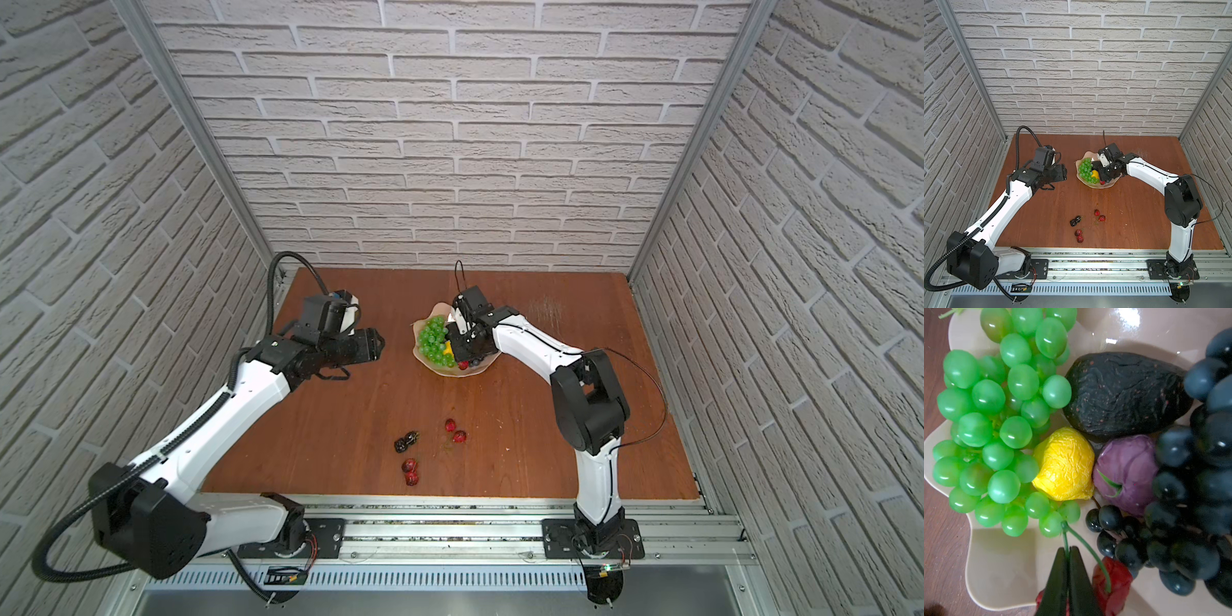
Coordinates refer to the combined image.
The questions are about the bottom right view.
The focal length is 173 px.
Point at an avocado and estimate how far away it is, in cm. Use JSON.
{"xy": [1122, 396], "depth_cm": 10.5}
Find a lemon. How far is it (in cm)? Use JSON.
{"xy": [1064, 465], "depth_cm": 11.8}
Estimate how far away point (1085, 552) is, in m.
0.143
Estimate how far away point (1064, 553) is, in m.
0.088
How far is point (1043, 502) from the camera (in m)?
0.126
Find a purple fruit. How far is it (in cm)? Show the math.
Position in the image: (1127, 470)
Edge pixels: (1121, 509), (1129, 436)
Size in pixels = √((1129 − 1121)² + (509 − 436)²) = 73 px
Actual size ≈ 4.6 cm
Depth = focal length × actual size / size in pixels = 173 × 4.6 / 73 = 10.9 cm
